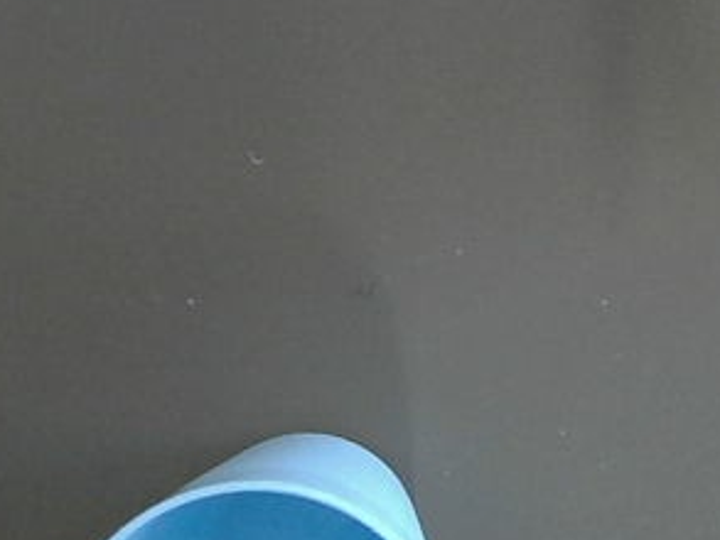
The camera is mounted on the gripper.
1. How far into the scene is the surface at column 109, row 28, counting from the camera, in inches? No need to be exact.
12 inches
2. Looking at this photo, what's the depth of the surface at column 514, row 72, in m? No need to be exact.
0.29 metres
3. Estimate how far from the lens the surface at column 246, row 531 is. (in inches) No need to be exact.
12 inches
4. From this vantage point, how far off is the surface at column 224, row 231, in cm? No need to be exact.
30 centimetres
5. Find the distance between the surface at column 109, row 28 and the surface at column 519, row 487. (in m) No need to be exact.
0.16 metres
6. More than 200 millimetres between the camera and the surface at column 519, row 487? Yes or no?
Yes
